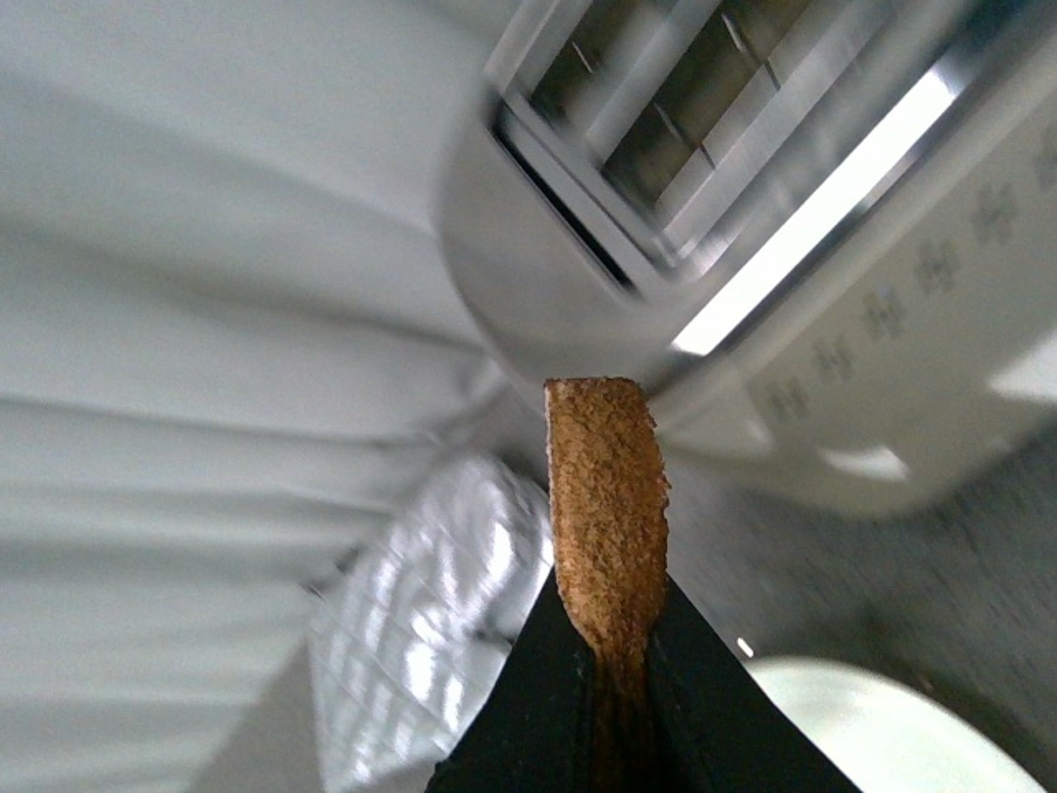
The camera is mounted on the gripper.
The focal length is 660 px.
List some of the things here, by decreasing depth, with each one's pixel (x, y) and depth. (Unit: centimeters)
- clear plastic bag: [418, 633]; 41.4 cm
- white curtain: [235, 336]; 36.5 cm
- white plate: [887, 737]; 23.4 cm

